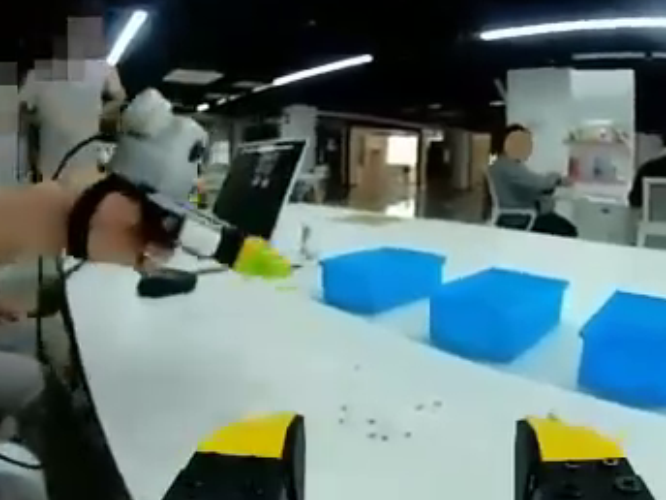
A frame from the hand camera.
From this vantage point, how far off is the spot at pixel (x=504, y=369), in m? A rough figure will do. 0.36 meters
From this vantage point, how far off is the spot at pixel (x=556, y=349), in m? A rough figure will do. 0.39 meters
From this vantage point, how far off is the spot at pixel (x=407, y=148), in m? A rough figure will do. 4.42 meters
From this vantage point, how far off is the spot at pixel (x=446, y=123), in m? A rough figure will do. 4.29 meters
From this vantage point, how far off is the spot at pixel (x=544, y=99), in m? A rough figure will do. 3.75 meters
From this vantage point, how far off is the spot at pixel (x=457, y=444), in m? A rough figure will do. 0.26 meters
